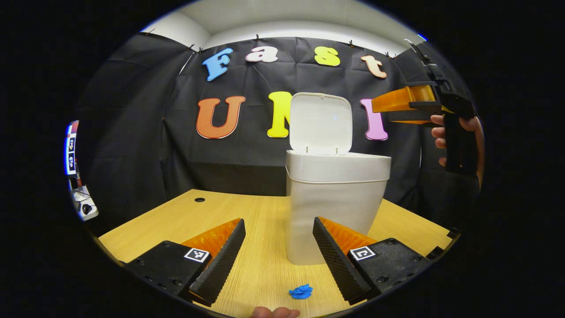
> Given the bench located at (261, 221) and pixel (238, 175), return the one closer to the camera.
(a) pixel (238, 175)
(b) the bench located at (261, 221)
b
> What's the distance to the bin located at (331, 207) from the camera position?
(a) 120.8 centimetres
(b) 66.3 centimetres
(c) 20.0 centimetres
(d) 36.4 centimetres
c
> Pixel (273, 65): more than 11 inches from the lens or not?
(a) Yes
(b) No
a
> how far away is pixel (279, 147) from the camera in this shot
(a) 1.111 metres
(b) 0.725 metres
b
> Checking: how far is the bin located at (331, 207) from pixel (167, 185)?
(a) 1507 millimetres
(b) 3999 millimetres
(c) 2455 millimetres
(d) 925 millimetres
d
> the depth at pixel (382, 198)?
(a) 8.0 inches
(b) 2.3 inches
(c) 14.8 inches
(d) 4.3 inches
a
